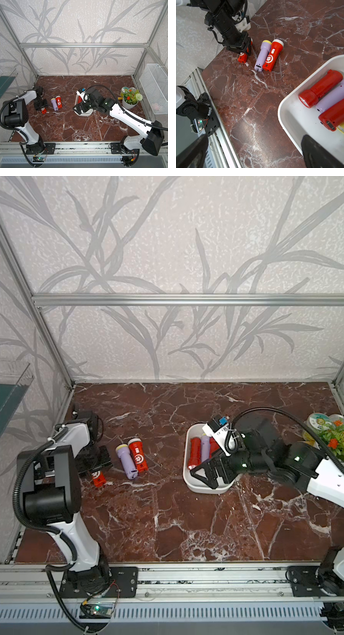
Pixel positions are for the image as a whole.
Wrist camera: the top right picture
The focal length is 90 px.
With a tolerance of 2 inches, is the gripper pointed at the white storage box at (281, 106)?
no
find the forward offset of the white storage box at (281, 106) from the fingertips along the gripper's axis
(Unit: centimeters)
around 14.7 centimeters
